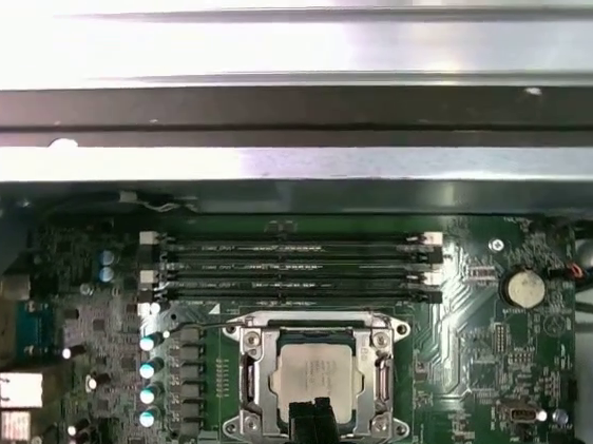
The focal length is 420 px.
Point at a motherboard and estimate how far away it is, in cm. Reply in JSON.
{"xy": [173, 332], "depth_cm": 23.3}
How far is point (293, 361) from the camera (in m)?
0.224
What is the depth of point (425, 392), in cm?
23.0
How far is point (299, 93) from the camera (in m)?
0.082
